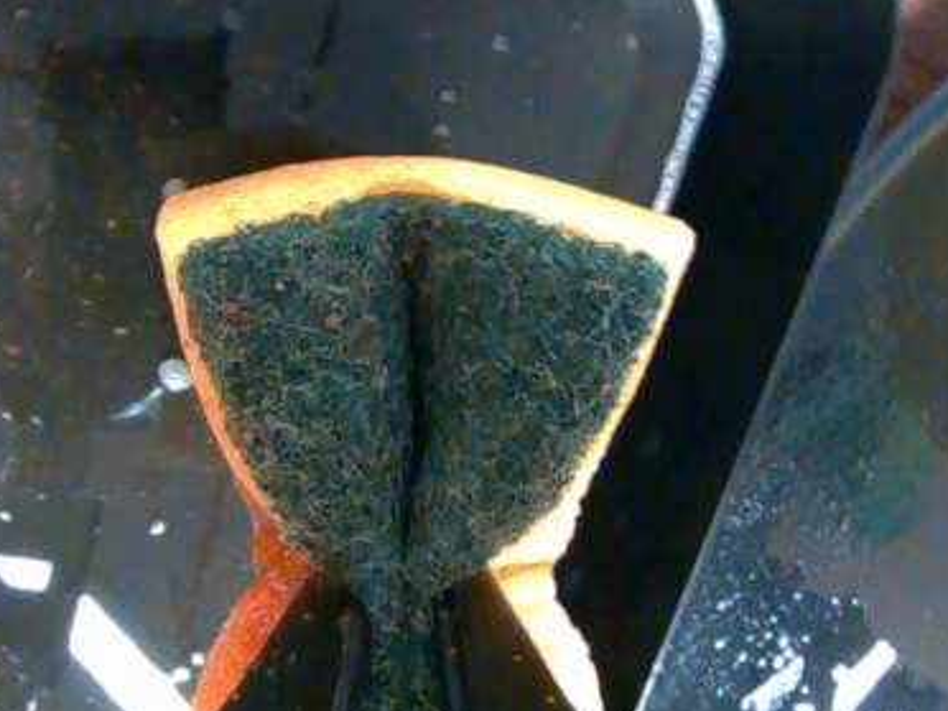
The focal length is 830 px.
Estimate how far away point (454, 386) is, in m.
0.087
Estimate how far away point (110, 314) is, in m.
0.147
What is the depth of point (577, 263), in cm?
8.4
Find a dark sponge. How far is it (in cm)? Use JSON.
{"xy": [421, 327], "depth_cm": 8.8}
